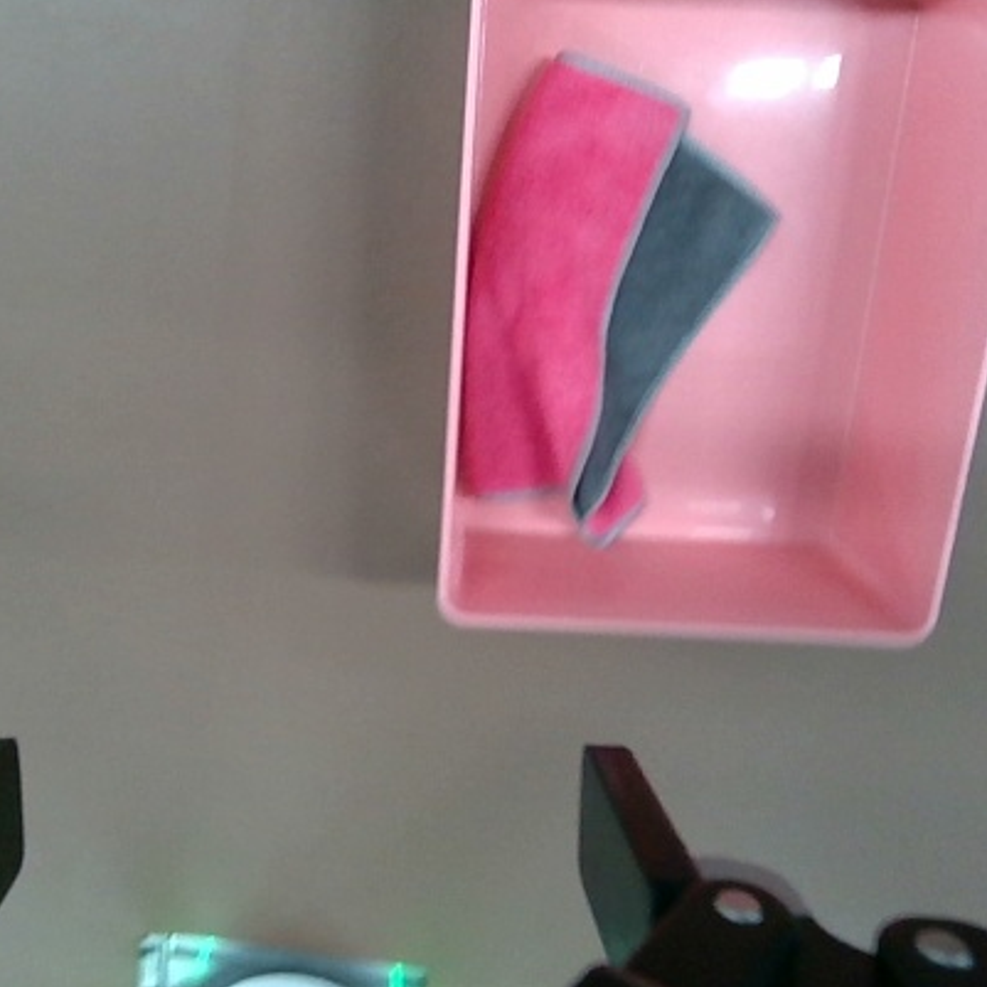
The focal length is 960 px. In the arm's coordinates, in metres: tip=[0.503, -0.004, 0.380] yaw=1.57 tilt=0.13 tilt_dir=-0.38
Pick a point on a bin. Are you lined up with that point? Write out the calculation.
Bin: pixel (971, 318)
Spot straight below the gripper: (379, 366)
Gap right in the picture ≈ 0.272 m
Gap up in the picture ≈ 0.038 m
Picture right, in the arm's axes = (cos(yaw), sin(yaw)) = (cos(1.57), sin(1.57)) = (0.001, 1.000)
Picture up, in the arm's axes = (-sin(yaw), cos(yaw)) = (-1.000, 0.001)
Move = gap right × picture right + gap up × picture up = 0.272 × (0.001, 1.000) + 0.038 × (-1.000, 0.001) = (-0.038, 0.272) m
Goal = tip + move = (0.503, -0.004) + (-0.038, 0.272) = (0.465, 0.268) m
Length of the move = √((-0.038)² + 0.272²) = 0.275 m
Lined up (within 0.02 m)? 0.275 ≥ 0.02, so no
